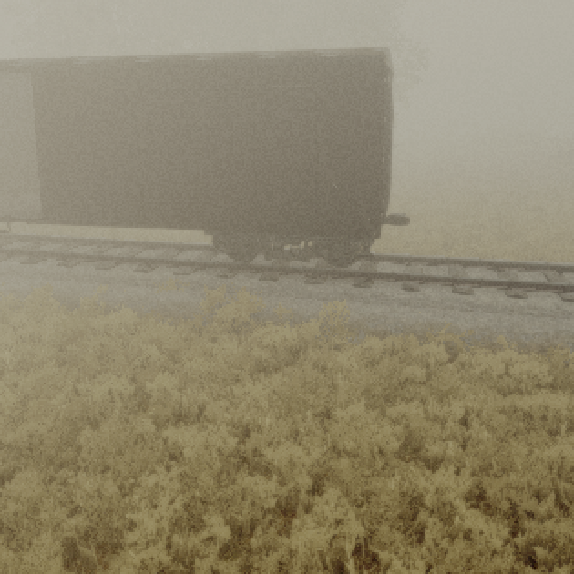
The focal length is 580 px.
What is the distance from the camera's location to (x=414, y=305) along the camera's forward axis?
12.0 meters

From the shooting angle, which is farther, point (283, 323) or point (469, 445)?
point (283, 323)

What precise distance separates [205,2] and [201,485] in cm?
3025

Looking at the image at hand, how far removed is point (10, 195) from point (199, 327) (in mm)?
9021

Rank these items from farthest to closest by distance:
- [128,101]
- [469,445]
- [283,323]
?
[128,101], [283,323], [469,445]

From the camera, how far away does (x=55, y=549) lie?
574 cm

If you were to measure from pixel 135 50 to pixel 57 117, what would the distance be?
2140 cm

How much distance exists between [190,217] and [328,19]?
25.1m

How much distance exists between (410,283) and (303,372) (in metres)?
4.39

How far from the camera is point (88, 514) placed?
679 centimetres

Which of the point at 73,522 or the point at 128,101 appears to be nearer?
the point at 73,522

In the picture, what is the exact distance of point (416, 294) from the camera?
1230 centimetres

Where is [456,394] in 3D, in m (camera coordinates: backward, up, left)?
(-8.99, -1.52, -2.49)

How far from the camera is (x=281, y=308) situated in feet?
38.2

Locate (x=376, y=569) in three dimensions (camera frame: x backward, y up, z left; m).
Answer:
(-6.27, -2.75, -0.87)

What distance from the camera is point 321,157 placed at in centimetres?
1179

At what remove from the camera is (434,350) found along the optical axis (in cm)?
996

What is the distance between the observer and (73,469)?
7.41 metres

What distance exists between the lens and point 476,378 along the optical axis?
9441 millimetres

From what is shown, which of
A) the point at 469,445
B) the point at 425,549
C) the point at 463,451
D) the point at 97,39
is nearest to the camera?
the point at 425,549

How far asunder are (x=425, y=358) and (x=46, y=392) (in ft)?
19.7

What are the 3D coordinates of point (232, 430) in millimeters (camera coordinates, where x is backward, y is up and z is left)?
(-8053, -1857, 739)
